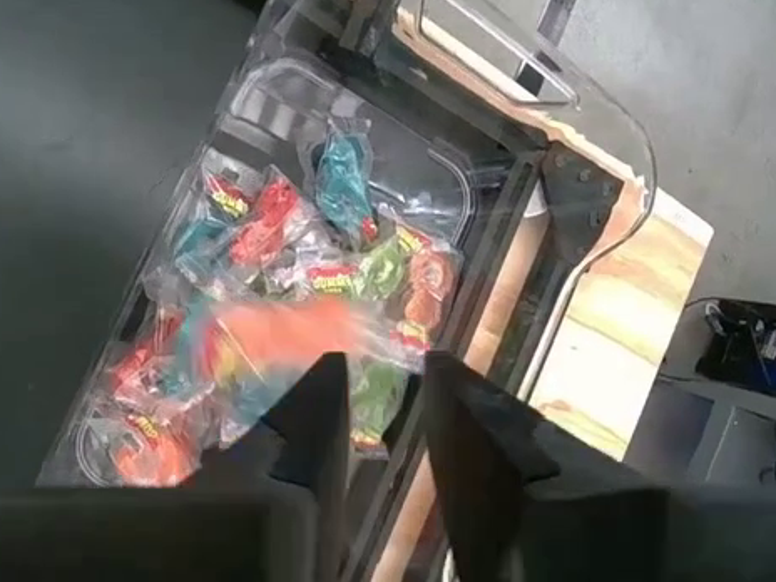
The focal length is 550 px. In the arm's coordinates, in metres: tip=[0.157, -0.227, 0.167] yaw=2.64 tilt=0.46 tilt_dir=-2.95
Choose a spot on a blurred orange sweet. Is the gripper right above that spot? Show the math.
Blurred orange sweet: pixel (288, 343)
Where the gripper would land: (240, 303)
Error right in the image ~ 0.022 m
Error up in the image ~ -0.019 m
Image right, in the arm's axes = (cos(yaw), sin(yaw)) = (cos(2.64), sin(2.64)) = (-0.877, 0.481)
Image up, in the arm's axes = (-sin(yaw), cos(yaw)) = (-0.481, -0.877)
Move = error right * image right + error up * image up = 0.022 * (-0.877, 0.481) + (-0.019) * (-0.481, -0.877) = (-0.010, 0.027) m
Target = tip + move = (0.157, -0.227) + (-0.010, 0.027) = (0.147, -0.200) m
Length of the move = sqrt((-0.010)**2 + 0.027**2) = 0.029 m
Lined up (within 0.02 m)? 0.029 >= 0.02, so no
